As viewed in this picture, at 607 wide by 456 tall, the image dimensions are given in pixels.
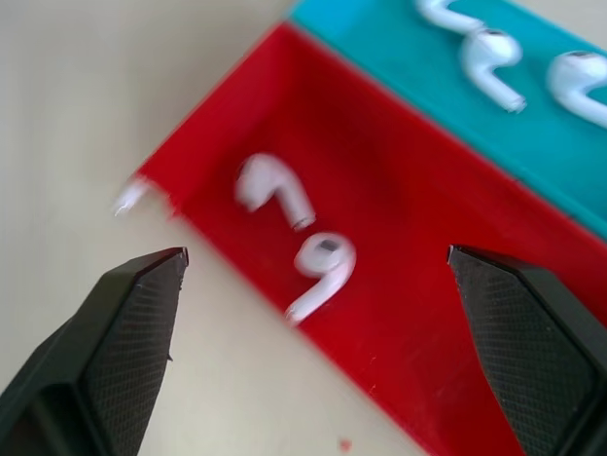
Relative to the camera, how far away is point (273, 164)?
8.75 inches

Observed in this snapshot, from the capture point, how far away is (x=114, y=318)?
6.4cm

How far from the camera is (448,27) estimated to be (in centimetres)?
23.3

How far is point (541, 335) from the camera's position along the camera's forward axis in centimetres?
6.6

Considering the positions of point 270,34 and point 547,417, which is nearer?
point 547,417

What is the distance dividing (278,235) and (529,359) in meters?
0.160

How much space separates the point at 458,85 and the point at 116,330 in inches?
9.03

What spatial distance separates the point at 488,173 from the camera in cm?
17.7

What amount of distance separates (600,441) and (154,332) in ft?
0.260

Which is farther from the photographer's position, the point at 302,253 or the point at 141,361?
the point at 302,253

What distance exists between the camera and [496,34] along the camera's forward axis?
0.220 m

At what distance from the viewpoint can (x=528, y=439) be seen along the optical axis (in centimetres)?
6.9

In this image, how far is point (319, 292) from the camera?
19.4 centimetres

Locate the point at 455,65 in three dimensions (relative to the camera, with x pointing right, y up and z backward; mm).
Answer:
(92, 98, -230)

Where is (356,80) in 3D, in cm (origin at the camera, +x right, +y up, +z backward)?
(2.7, 7.5, -19.5)

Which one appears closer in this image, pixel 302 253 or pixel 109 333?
pixel 109 333

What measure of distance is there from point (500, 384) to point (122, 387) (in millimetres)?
73

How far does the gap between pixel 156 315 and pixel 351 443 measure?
15.1 centimetres

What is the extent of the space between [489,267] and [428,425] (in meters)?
0.131

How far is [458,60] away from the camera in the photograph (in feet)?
0.757

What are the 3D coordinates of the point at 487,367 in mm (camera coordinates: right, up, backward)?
(40, -30, -83)

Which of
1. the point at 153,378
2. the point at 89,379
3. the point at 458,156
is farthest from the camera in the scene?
the point at 458,156

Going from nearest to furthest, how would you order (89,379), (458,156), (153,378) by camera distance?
(89,379) → (153,378) → (458,156)
